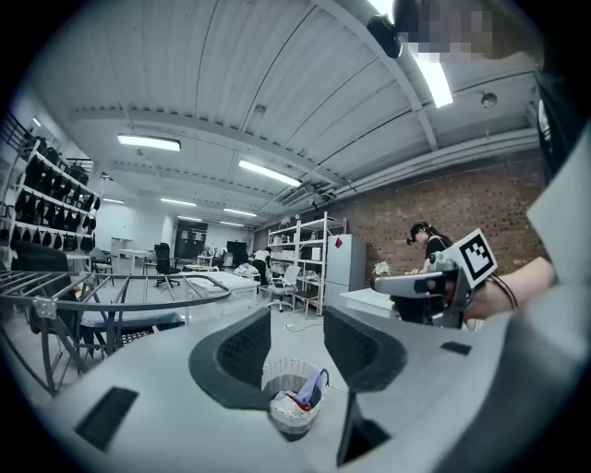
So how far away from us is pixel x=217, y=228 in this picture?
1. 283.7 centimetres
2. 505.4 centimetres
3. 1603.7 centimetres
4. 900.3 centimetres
2.
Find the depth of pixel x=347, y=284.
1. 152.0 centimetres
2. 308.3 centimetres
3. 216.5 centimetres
3.
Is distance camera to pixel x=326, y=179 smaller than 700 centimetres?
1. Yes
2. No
1.
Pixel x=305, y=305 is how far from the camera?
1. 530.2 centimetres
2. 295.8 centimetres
2.
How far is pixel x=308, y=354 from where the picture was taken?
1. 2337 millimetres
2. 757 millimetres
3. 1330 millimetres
3.
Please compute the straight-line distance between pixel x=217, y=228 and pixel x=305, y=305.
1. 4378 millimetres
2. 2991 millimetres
1.
